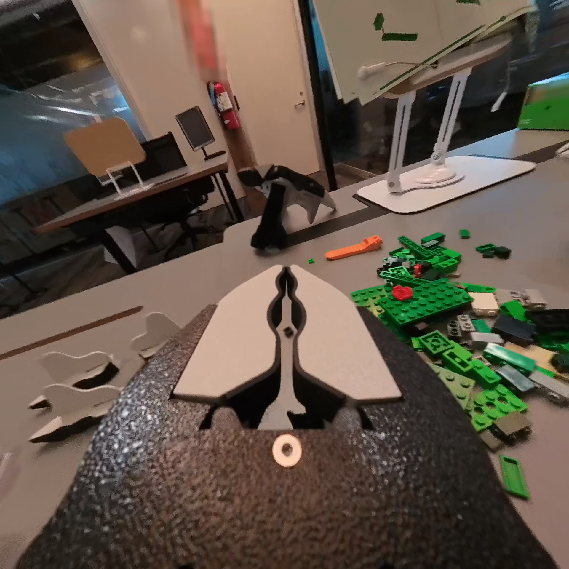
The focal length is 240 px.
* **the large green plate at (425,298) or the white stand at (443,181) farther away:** The white stand
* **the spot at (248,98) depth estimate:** 3069 millimetres
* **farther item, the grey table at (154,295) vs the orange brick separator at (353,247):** The grey table
